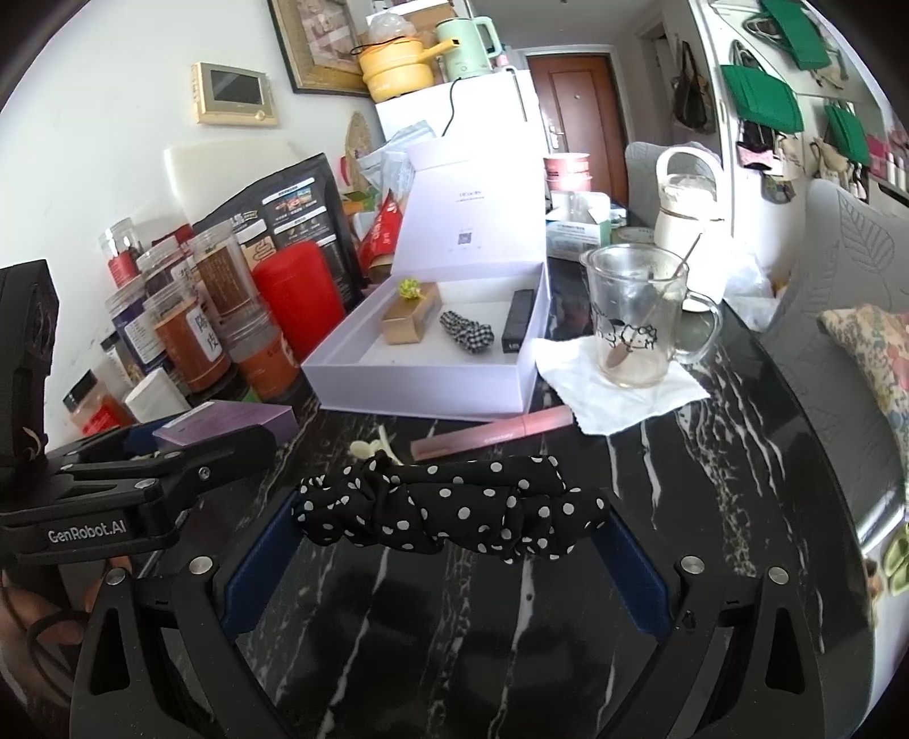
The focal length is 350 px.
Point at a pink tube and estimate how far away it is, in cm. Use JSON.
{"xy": [493, 435], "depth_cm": 27.1}
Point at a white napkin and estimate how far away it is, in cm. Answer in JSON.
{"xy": [618, 393], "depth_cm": 28.0}
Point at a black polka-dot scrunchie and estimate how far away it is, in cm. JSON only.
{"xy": [449, 512], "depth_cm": 9.1}
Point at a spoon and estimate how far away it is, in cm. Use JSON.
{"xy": [618, 355], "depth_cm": 26.2}
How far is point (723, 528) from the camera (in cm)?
16.2
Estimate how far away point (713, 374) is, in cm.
26.5
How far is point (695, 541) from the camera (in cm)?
16.4
